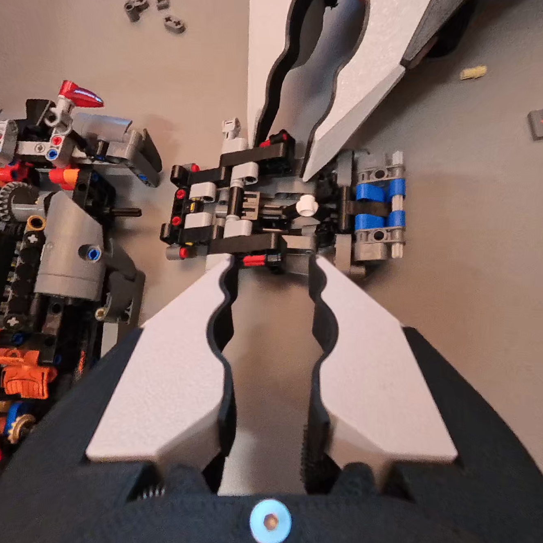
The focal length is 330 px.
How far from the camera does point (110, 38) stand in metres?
0.24

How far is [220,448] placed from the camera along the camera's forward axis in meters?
0.07

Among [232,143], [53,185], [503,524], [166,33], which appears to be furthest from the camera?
[166,33]

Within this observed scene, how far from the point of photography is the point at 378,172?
0.17 m

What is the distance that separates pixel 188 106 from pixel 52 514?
218 mm

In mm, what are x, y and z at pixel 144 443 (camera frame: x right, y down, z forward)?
(-25, 34, 62)

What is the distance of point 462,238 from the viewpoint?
173 millimetres

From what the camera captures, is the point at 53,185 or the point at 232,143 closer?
the point at 232,143

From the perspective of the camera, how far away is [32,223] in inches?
6.47

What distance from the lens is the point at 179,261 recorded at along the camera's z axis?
18.7cm

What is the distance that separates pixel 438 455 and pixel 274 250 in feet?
0.35

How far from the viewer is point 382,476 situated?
61 millimetres

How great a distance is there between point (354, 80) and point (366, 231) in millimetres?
64

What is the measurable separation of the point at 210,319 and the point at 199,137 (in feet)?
0.49

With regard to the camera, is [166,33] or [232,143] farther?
[166,33]

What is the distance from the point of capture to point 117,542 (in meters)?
0.04

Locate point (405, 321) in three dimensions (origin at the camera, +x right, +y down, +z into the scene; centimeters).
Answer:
(6.8, 2.6, 16.5)
